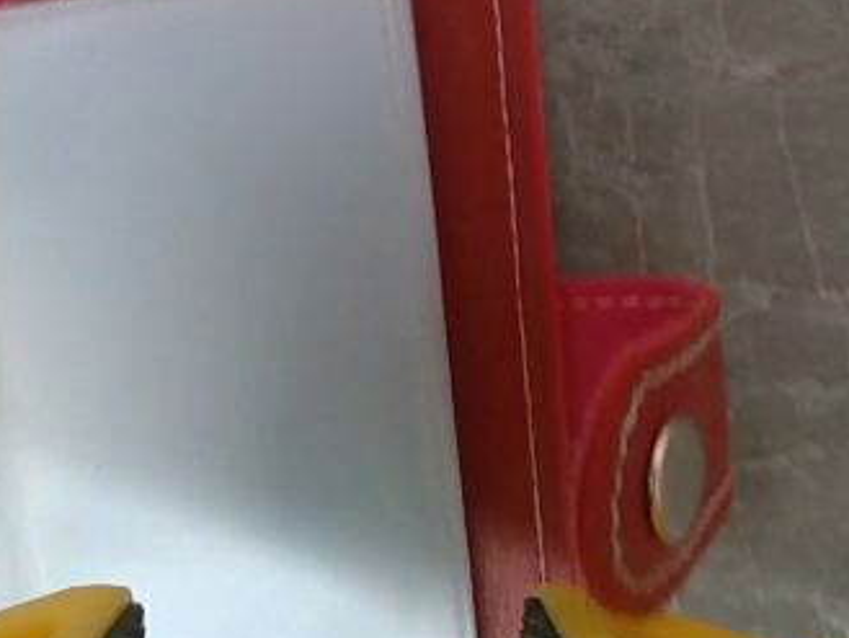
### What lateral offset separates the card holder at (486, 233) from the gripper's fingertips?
Right: 1.6cm.

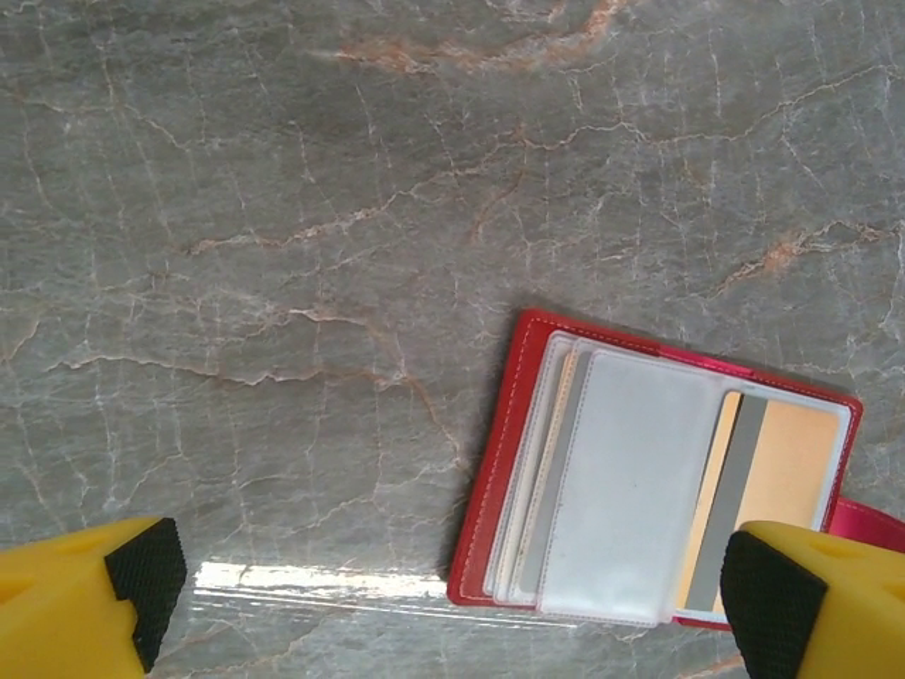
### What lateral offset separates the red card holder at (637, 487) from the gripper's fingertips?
Right: 6.7cm.

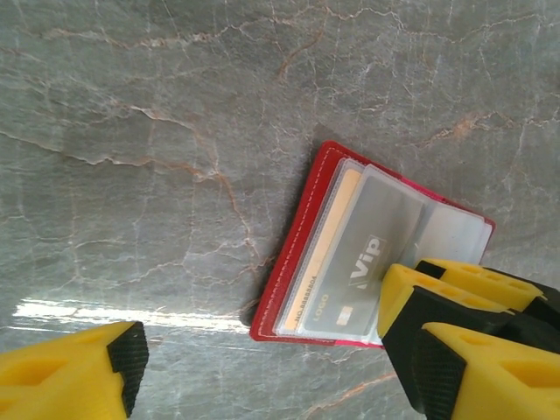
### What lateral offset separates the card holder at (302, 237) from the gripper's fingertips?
Right: 1.0cm.

